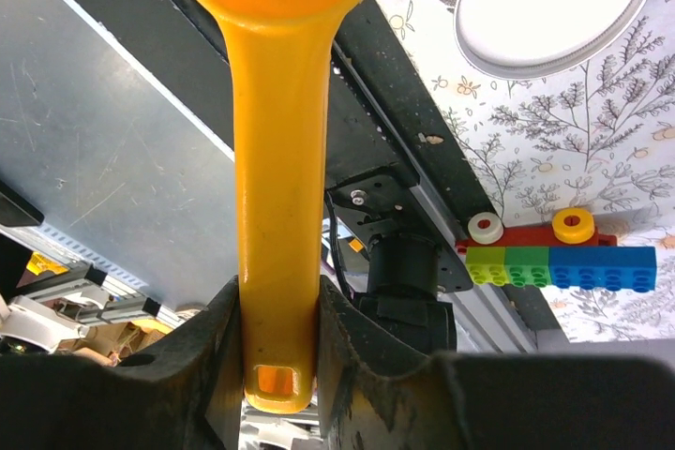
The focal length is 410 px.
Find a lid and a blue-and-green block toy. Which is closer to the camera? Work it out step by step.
Lid: at (525, 39), depth ≈ 22.7 cm
Blue-and-green block toy: at (610, 267), depth ≈ 29.6 cm
Depths: 22.7 < 29.6
Answer: lid
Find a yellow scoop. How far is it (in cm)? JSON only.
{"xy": [279, 32], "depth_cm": 8.5}
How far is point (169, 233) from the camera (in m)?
0.50
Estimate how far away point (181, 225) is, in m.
0.47
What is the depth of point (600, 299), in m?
0.42
